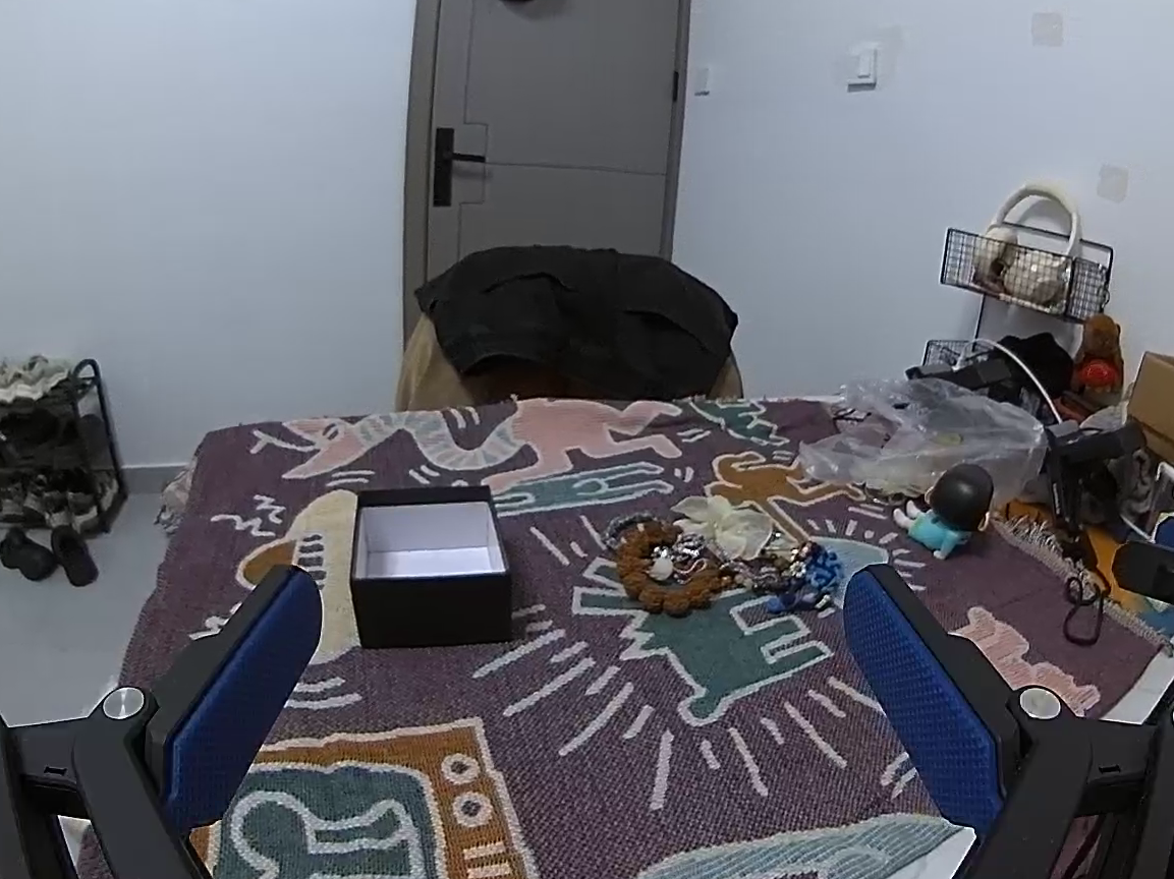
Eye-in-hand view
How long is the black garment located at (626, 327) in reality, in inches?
~19.3 in
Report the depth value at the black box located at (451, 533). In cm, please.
~48.2 cm
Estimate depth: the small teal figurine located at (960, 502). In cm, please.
~47.6 cm
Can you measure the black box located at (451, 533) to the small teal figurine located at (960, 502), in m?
~0.440 m
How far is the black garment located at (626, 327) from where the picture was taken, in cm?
~93.2 cm
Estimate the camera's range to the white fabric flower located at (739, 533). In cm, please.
~50.8 cm
